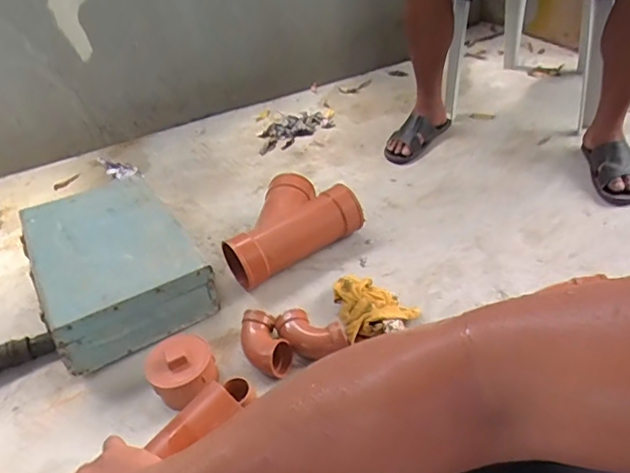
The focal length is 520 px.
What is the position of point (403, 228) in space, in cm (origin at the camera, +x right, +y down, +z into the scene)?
(18.9, -1.6, 110.8)

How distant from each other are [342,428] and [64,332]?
0.73 m

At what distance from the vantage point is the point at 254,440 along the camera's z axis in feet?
1.03

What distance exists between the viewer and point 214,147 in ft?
5.27

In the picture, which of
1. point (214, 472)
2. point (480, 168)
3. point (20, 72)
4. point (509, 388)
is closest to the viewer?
point (509, 388)

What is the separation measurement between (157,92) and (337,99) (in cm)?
64.8

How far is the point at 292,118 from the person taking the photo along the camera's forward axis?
1593 millimetres

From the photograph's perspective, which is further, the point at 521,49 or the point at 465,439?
the point at 521,49

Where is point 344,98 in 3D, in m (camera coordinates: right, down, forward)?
(0.097, -0.450, 1.694)

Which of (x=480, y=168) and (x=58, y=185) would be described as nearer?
(x=480, y=168)

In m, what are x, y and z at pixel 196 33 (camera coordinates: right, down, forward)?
(-0.382, -0.652, 1.662)

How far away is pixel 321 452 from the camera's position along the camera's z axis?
0.985 ft

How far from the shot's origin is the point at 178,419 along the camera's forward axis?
452 mm

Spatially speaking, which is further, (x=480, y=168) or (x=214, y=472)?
(x=480, y=168)

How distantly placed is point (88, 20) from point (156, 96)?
311mm

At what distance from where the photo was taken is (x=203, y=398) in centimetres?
46.1

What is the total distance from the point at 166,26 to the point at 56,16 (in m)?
0.34

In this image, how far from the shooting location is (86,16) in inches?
65.93

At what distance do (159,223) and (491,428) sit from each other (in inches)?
37.34

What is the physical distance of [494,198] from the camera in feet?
3.63

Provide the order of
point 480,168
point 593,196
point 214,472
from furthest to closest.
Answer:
point 480,168 → point 593,196 → point 214,472

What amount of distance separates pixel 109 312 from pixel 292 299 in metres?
0.34

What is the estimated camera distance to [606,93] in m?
0.82
